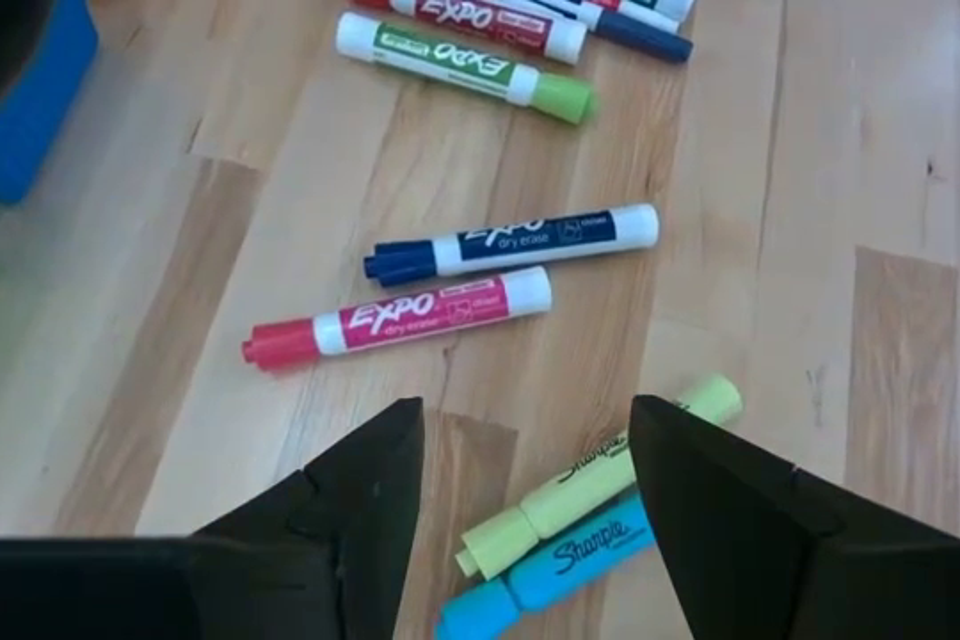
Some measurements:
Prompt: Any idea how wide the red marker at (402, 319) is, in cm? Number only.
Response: 1.8

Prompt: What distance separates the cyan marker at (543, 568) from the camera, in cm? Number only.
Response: 19.9

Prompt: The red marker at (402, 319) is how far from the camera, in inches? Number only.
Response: 8.7

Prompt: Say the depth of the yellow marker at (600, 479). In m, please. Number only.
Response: 0.208

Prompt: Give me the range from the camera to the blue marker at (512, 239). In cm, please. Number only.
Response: 23.2

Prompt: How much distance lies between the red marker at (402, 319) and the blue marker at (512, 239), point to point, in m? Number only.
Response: 0.055

